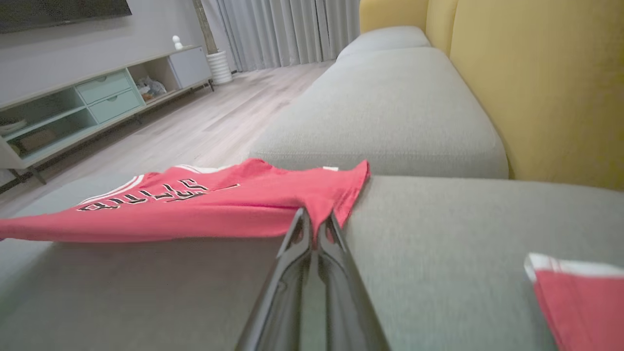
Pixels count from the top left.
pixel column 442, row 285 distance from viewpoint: 7 inches.
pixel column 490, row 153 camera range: 17 inches.
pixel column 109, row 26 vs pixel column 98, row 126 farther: Pixel column 109, row 26.
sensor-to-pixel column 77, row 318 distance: 8 inches.
